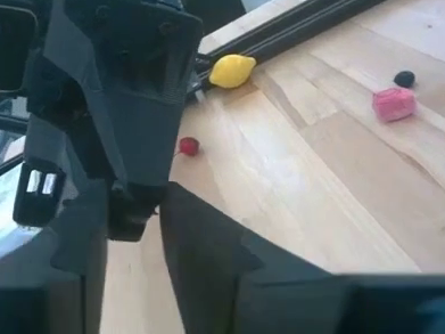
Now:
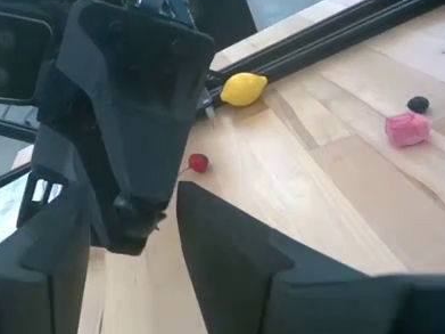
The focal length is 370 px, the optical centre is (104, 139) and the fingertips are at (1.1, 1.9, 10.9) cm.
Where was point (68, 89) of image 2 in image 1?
[57, 78]
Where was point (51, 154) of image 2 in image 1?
[44, 144]
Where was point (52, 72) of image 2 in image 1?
[40, 61]
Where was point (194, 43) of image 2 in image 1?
[181, 26]
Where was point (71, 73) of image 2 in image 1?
[58, 61]
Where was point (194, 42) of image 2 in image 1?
[181, 24]
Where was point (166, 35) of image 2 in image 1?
[153, 19]
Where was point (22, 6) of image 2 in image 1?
out of view
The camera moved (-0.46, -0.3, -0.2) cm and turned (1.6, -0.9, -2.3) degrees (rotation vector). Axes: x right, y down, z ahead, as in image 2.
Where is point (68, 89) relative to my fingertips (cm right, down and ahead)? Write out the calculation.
Same point in image 1: (57, 78)
Lens distortion: small
Without the rotation = (57, 78) rotated by (-1.6, 0.9, 2.3) degrees = (65, 87)
Parallax in x = 65 - 68 = -3 px, too small to triangulate
Depth by eye: about 17.1 cm
Right of the camera = (x - centre x) * depth / focal length = (68 - 104) * 17.1 / 370 = -1.7 cm
Down from the camera = (y - centre y) * depth / focal length = (89 - 139) * 17.1 / 370 = -2.3 cm
From the fingertips = (right, down, depth) - fingertips = (-1.7, -2.3, 17.1) - (1.1, 1.9, 10.9) = (-2.8, -4.2, 6.2) cm
If I closed now, would that point be between the fingertips? no
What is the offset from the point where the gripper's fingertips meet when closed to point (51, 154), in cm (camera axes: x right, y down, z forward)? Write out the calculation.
Same point in image 1: (44, 144)
Lens distortion: small
Without the rotation = (44, 144) rotated by (-1.6, 0.9, 2.3) degrees = (50, 152)
Parallax in y = 152 - 154 = -2 px, too small to triangulate
Depth by eye: about 17.6 cm
Right of the camera = (x - centre x) * depth / focal length = (51 - 104) * 17.6 / 370 = -2.5 cm
Down from the camera = (y - centre y) * depth / focal length = (154 - 139) * 17.6 / 370 = 0.7 cm
From the fingertips = (right, down, depth) - fingertips = (-2.5, 0.7, 17.6) - (1.1, 1.9, 10.9) = (-3.6, -1.2, 6.7) cm
If I closed now, would that point be between the fingertips? no
